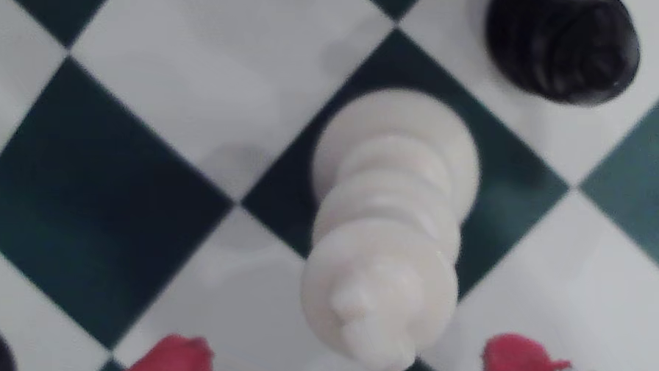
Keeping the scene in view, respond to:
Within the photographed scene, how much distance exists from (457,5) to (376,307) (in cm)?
6.0

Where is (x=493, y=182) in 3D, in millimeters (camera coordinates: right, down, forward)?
(24, 0, 135)

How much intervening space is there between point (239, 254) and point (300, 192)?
0.046 feet

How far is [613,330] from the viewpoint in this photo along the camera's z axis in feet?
0.457

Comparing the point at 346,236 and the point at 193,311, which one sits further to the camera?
the point at 193,311

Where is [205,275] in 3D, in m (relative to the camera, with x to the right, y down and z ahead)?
(-0.020, 0.014, 0.143)

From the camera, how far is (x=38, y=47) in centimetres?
13.6

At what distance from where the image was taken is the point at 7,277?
14.7cm

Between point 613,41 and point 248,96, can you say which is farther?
point 248,96

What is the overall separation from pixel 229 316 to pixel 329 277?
0.062m

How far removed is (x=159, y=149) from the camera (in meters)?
0.138

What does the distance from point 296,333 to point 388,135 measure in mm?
39

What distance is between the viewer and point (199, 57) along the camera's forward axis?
5.28 inches

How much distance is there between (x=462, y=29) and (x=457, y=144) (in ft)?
0.056

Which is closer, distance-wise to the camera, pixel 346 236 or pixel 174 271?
pixel 346 236

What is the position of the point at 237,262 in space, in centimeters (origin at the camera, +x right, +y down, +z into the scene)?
(-1.4, 1.2, 14.2)

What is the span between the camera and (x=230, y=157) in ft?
0.452

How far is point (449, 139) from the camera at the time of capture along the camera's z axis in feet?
0.417

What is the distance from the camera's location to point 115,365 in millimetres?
149

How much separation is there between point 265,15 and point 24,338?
71 mm

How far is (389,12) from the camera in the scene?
0.130m
